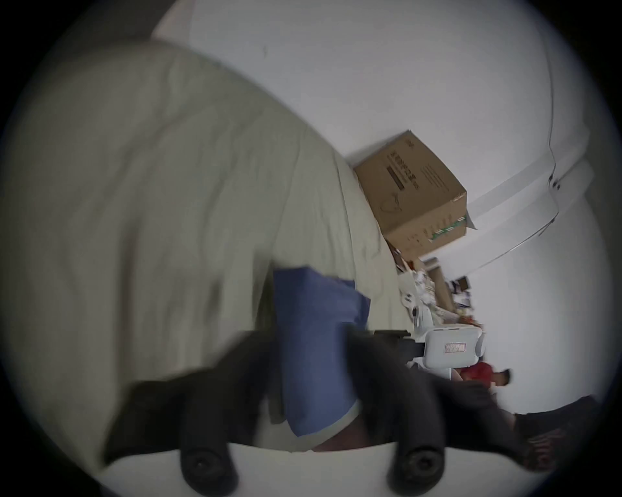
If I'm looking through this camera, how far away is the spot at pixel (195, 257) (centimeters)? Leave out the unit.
15.3

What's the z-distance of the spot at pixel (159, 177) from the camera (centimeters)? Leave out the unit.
14.8

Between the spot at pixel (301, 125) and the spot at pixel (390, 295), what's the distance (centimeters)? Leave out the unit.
79.1

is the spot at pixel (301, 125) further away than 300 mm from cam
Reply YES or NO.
YES

